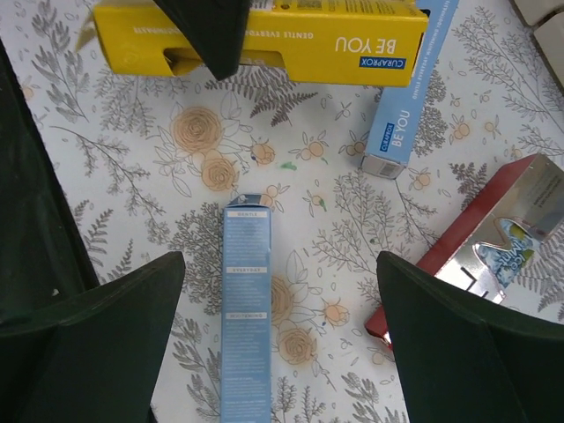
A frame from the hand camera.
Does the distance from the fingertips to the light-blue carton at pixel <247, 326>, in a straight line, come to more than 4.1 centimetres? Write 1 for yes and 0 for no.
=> 1
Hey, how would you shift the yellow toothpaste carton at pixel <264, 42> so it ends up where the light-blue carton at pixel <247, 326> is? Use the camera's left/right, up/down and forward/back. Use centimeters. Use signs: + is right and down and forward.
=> (-1.4, 16.0, 5.3)
